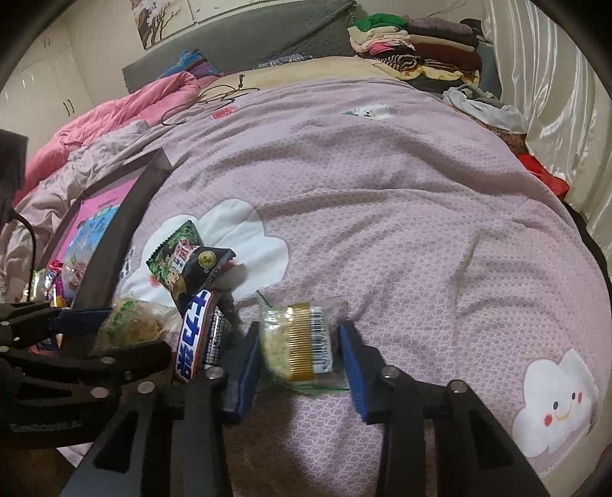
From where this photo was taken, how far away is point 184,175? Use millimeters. 243
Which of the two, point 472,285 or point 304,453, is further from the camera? point 472,285
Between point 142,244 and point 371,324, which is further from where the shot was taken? point 142,244
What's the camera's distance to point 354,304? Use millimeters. 119
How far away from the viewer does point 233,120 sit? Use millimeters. 319
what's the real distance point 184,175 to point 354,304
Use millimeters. 249
